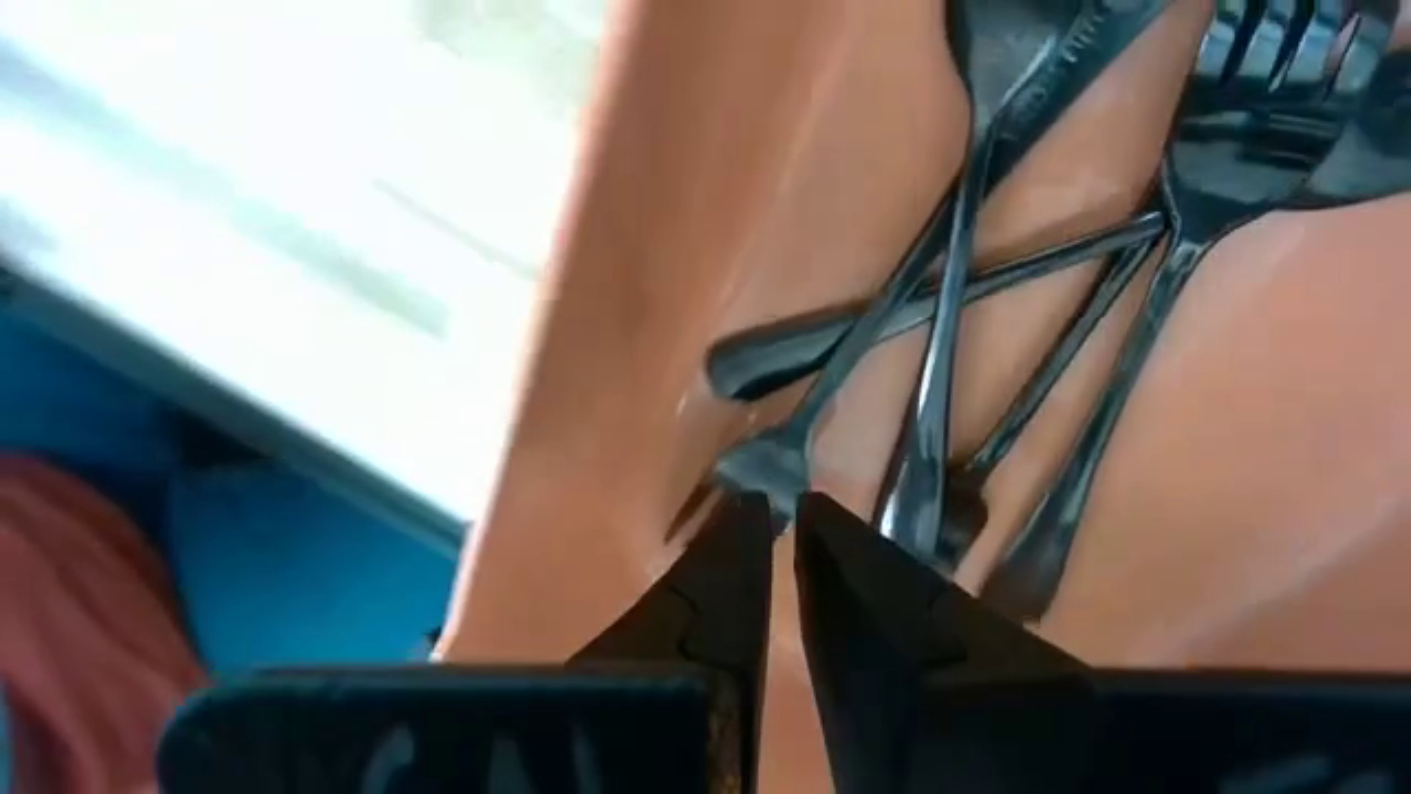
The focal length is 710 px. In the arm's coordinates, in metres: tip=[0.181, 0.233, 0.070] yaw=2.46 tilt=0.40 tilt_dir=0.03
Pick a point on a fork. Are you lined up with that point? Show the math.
Fork: pixel (1251, 142)
Where the gripper would land: (845, 334)
Error right in the picture ≈ 0.061 m
Error up in the picture ≈ 0.046 m
Picture right, in the arm's axes = (cos(yaw), sin(yaw)) = (cos(2.46), sin(2.46)) = (-0.777, 0.630)
Picture up, in the arm's axes = (-sin(yaw), cos(yaw)) = (-0.630, -0.777)
Move = error right * picture right + error up * picture up = 0.061 * (-0.777, 0.630) + 0.046 * (-0.630, -0.777) = (-0.076, 0.003) m
Goal = tip + move = (0.181, 0.233) + (-0.076, 0.003) = (0.105, 0.236) m
Length of the move = sqrt((-0.076)^2 + 0.003^2) = 0.076 m
Lined up (within 0.02 m)? 0.076 >= 0.02, so no
